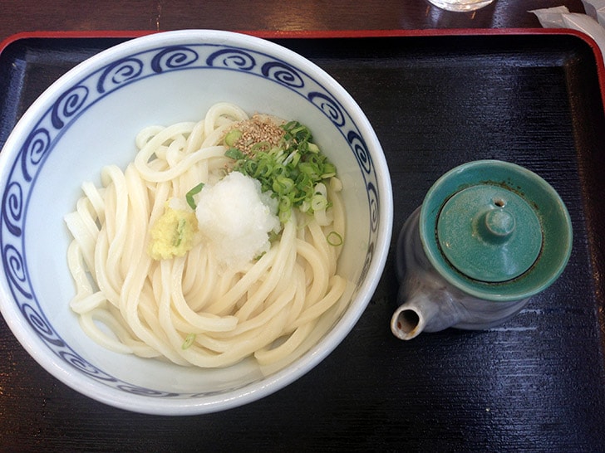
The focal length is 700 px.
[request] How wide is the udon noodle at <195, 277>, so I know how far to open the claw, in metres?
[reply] 0.157 meters
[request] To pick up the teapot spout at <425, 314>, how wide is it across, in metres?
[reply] 0.021 meters
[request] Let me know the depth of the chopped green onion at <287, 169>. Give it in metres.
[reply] 0.391 meters
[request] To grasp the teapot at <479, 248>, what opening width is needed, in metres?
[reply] 0.076 meters
